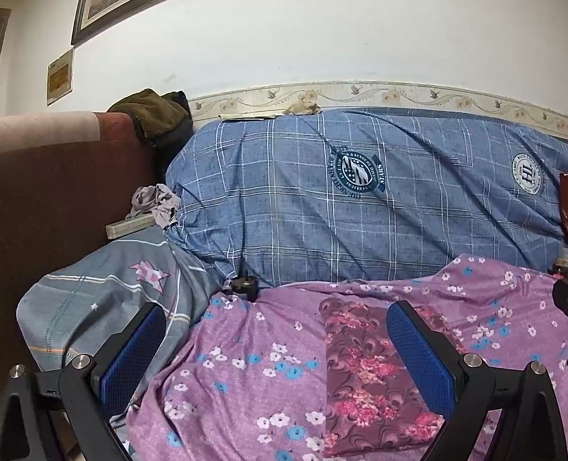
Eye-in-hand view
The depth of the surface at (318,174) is 0.767 meters.
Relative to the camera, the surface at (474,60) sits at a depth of 0.792 meters.
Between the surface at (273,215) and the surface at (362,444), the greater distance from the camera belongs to the surface at (273,215).
